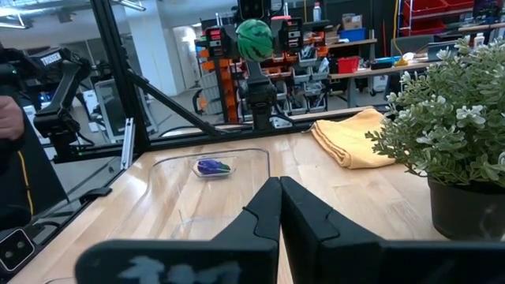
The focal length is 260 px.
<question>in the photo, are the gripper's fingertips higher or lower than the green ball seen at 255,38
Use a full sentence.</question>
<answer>The gripper's fingertips are lower in the photo.</answer>
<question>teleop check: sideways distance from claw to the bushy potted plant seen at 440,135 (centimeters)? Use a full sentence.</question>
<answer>The lateral move that lines the hand up with the bushy potted plant seen at 440,135 is 15.6 centimeters right.</answer>
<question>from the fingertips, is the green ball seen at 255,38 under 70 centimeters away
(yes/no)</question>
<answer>Yes.</answer>
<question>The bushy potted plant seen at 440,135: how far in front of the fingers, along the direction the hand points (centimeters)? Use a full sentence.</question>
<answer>In the pointing direction, the distance still to close between the jaws and the bushy potted plant seen at 440,135 is 11.8 centimeters.</answer>
